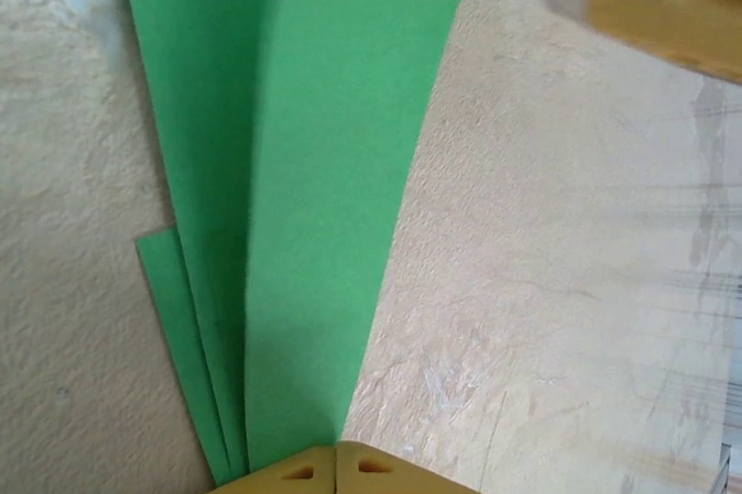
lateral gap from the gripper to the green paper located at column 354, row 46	Right by 0.4 centimeters
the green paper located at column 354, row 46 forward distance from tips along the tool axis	2.6 centimeters
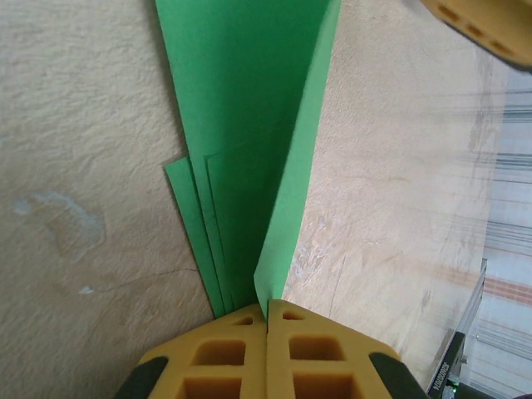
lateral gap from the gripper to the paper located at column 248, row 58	Left by 0.4 centimeters
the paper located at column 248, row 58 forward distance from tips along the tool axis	1.1 centimeters
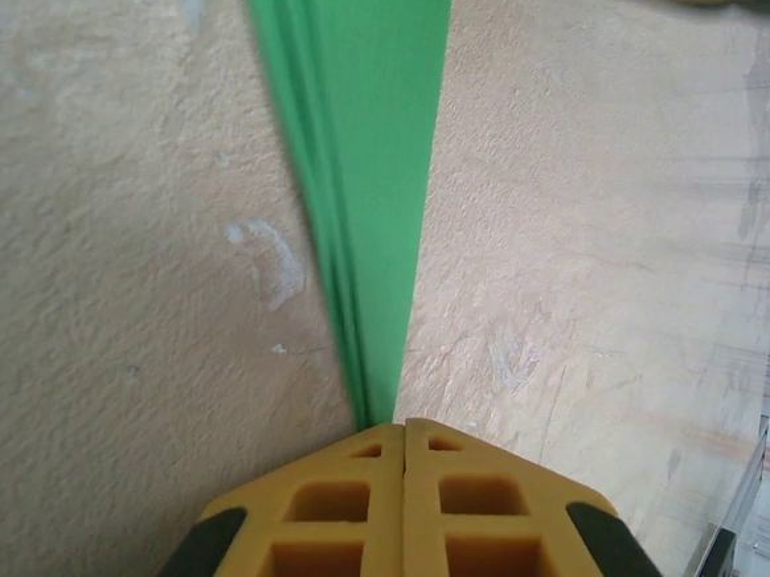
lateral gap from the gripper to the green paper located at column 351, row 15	Left by 0.8 centimeters
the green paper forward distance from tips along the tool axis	1.5 centimeters
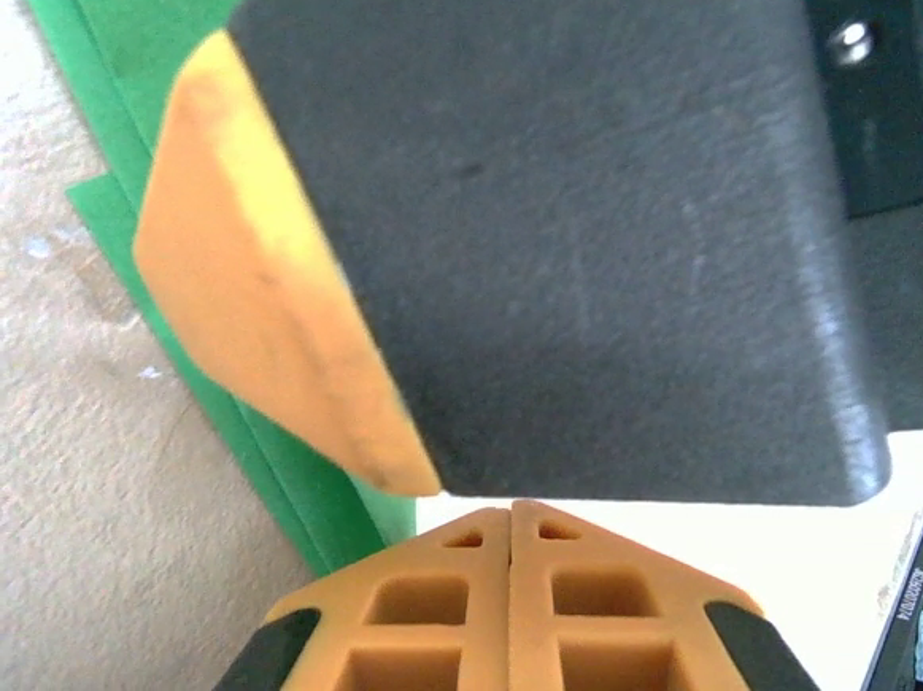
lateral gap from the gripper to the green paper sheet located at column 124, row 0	Left by 4.7 centimeters
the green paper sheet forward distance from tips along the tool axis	1.4 centimeters
